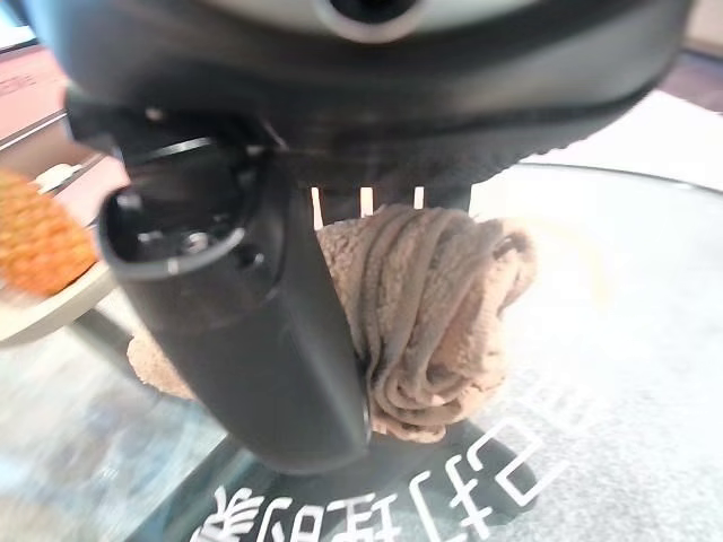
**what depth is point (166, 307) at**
Measured from the camera, point (166, 307) is 5.7 cm away.

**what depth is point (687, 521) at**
Measured from the camera, point (687, 521) is 9.8 cm away.

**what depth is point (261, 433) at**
Measured from the camera, point (261, 433) is 7.8 cm away.

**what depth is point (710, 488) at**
Measured from the camera, point (710, 488) is 10.1 cm away.

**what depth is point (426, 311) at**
Measured from the camera, point (426, 311) is 7.8 cm away.

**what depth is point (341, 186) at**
Measured from the camera, point (341, 186) is 7.3 cm away.

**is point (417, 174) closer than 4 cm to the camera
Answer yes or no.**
no

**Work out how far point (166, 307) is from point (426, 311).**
Measured in 3D, the distance from point (166, 307) to point (426, 311) is 5.2 cm.

